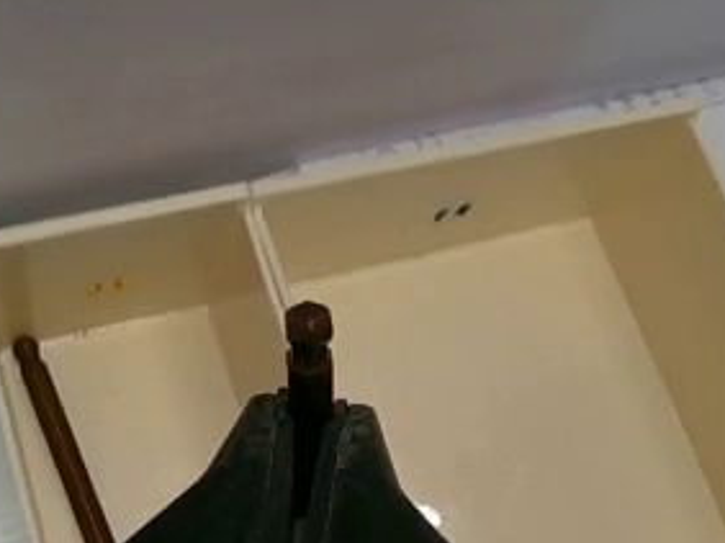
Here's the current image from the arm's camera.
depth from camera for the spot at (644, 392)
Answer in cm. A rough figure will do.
36 cm

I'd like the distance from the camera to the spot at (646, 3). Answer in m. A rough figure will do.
0.36 m

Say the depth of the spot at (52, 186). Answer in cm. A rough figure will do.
33 cm

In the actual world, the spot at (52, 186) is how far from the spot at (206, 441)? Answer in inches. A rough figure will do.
4 in

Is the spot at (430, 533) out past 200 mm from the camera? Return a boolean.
False

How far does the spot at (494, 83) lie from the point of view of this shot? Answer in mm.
376 mm

